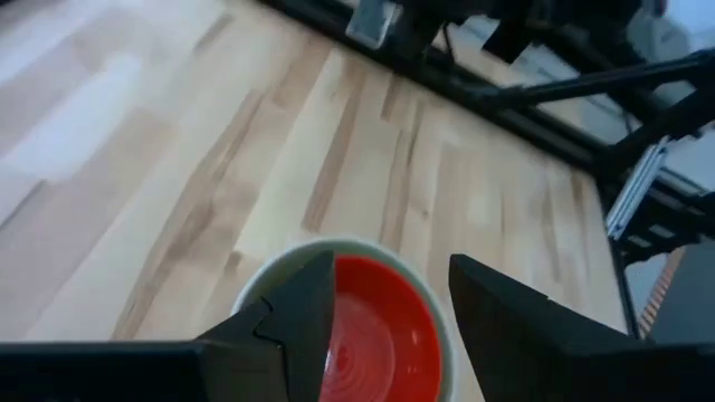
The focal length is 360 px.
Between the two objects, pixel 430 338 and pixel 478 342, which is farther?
pixel 430 338

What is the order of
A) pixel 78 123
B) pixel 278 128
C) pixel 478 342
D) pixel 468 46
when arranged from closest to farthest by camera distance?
pixel 478 342 → pixel 78 123 → pixel 278 128 → pixel 468 46

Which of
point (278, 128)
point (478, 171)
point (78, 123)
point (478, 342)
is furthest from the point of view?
point (478, 171)

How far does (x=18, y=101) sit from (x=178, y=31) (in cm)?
16.5

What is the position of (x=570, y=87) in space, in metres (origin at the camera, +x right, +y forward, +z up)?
(0.276, 0.472, 0.155)

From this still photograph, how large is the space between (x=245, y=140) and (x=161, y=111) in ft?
0.26

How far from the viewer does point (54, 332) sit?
8.87 inches

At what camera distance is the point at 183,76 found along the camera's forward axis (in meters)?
0.36

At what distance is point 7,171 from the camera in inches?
10.27

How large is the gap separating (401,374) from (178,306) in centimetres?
16.4

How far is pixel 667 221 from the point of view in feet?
2.03

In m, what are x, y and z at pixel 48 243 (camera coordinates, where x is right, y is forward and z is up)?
(-0.216, 0.248, -0.027)

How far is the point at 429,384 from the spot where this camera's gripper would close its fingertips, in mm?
155

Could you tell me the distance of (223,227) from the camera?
0.30 m

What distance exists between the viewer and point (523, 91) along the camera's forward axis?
0.49 metres

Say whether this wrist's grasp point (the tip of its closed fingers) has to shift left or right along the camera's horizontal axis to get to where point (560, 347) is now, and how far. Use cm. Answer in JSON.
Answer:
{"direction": "right", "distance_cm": 2.2}

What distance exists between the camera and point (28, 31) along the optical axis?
12.71 inches

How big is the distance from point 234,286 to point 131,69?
0.24 m

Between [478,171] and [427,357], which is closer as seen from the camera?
[427,357]

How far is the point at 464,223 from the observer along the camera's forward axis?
0.41 metres

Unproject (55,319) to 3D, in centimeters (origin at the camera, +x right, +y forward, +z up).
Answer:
(-19.5, 22.8, -7.3)

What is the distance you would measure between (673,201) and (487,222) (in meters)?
0.42

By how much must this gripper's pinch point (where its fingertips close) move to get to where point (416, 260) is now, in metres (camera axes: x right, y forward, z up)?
(0.045, 0.248, -0.036)

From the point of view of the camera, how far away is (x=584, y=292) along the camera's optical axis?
1.402ft

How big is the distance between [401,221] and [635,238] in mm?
534

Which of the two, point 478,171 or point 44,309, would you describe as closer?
point 44,309

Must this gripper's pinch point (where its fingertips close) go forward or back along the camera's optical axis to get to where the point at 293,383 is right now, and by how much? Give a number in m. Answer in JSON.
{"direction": "back", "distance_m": 0.046}
